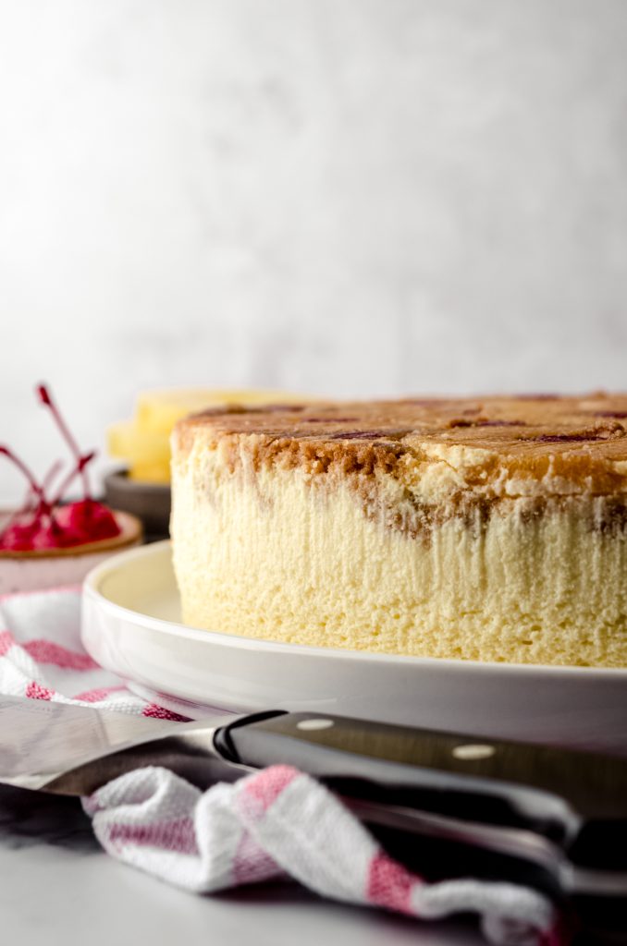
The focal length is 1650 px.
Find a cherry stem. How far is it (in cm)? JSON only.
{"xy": [68, 441], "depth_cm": 61.6}
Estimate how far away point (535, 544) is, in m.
0.42
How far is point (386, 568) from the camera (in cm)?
43.5
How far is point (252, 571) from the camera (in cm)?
45.8
